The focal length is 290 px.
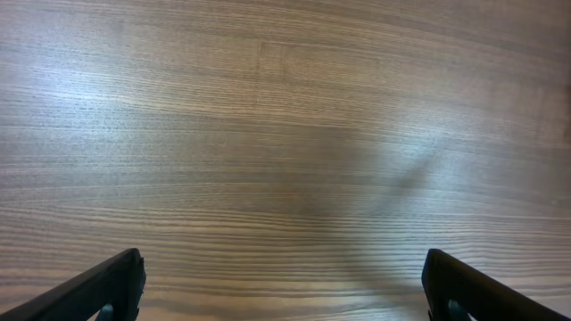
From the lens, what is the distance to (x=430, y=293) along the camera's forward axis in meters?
0.091

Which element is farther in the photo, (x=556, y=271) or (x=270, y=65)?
(x=556, y=271)

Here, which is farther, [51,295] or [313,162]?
[313,162]

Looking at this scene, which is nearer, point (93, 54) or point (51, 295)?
point (51, 295)

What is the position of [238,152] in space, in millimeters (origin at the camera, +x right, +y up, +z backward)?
(-61, 12, -373)

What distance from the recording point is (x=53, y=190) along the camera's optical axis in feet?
1.081

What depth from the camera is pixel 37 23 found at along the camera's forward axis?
1.042 feet

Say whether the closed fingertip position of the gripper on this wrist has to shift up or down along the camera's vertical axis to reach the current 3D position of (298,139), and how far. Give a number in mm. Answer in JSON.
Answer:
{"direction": "up", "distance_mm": 63}

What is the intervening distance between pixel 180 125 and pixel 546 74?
23.13 inches

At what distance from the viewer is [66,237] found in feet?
1.101

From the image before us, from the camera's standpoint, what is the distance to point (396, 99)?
419 millimetres

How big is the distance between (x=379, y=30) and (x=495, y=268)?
0.430m

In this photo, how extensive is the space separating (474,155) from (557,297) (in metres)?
0.316

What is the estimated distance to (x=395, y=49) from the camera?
0.415m

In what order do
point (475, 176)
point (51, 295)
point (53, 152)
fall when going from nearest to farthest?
1. point (51, 295)
2. point (53, 152)
3. point (475, 176)

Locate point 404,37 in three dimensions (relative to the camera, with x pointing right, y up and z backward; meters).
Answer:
(0.172, 0.180, -0.417)

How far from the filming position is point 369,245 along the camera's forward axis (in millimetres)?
423

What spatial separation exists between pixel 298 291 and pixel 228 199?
0.163 metres

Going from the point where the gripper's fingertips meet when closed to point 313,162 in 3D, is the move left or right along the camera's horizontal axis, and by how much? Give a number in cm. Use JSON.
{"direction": "right", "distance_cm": 3.8}

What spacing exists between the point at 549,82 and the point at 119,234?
694 millimetres

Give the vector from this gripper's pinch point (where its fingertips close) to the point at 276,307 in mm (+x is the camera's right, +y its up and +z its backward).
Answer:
(-13, -168, -302)

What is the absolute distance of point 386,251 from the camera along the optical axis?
43.0 cm

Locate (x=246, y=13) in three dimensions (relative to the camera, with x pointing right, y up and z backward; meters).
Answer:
(-0.050, 0.187, -0.367)

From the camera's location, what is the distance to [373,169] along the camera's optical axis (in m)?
0.417

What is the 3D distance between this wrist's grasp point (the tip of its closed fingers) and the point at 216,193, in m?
0.289

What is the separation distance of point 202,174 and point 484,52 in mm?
465

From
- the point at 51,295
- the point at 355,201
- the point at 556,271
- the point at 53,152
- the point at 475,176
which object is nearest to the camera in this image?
the point at 51,295
